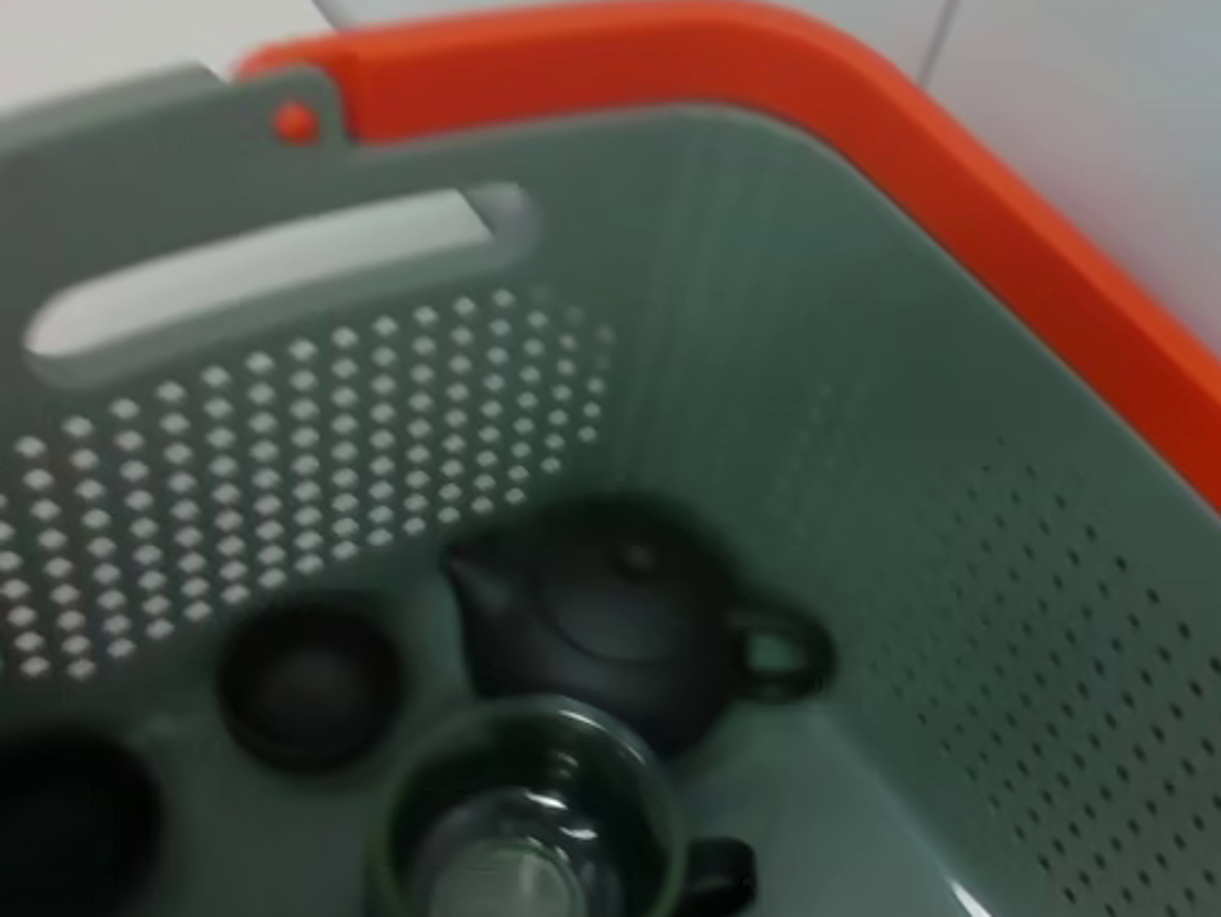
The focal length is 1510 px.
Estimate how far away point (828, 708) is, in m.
0.462
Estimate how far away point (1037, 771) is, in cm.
40.1
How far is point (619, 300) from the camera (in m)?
0.402
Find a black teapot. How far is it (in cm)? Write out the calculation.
Location: (601, 601)
Opposite edges: (448, 557), (823, 682)
Apparent size = √((823 - 448)² + (682 - 557)²) = 395 px
True size ≈ 11.7 cm
Depth = focal length · true size / apparent size = 1510 · 11.7 / 395 = 44.7 cm
